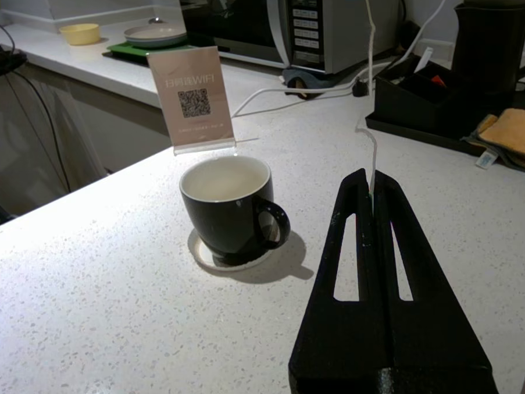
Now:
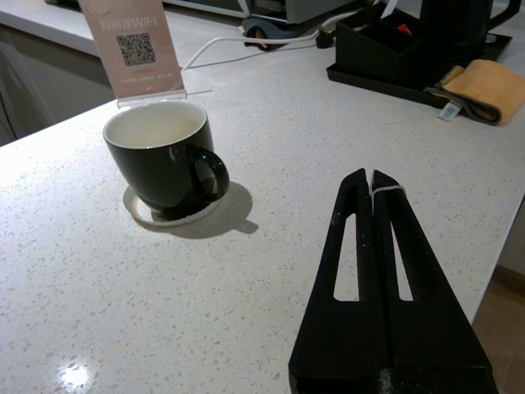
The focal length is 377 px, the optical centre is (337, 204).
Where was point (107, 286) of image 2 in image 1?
[178, 328]
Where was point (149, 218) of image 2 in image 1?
[211, 263]
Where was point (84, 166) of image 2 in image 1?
[148, 212]
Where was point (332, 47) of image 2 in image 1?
[369, 97]
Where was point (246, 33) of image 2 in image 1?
[287, 83]
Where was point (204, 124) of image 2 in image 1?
[269, 179]
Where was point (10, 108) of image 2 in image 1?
[62, 150]
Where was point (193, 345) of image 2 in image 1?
[261, 388]
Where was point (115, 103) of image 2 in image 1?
[171, 150]
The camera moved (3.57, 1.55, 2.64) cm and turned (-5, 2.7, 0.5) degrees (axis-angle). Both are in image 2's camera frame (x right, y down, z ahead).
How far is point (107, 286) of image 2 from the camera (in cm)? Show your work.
Match in image 1: (178, 328)
Lens distortion: small
With the camera's turn undone = (178, 328) rotated by (5, -2.7, -0.5) degrees = (162, 296)
Parallax in x = 162 - 107 = 55 px
Pixels from centre = 162 - 337 = -175 px
Depth = (focal length · move right - pixels from centre · move ahead) / parallax = (377 · 3.57 - (-175) · 2.64) / 55 = (1345.89 - (-462)) / 55 = 1807.89 / 55 = 32.9 cm
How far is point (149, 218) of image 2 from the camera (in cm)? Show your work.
Match in image 1: (211, 263)
Lens distortion: small
With the camera's turn undone = (211, 263) rotated by (5, -2.7, -0.5) degrees = (193, 232)
Parallax in x = 193 - 149 = 44 px
Pixels from centre = 193 - 337 = -144 px
Depth = (focal length · move right - pixels from centre · move ahead) / parallax = (377 · 3.57 - (-144) · 2.64) / 44 = (1345.89 - (-380.16)) / 44 = 1726.05 / 44 = 39.2 cm
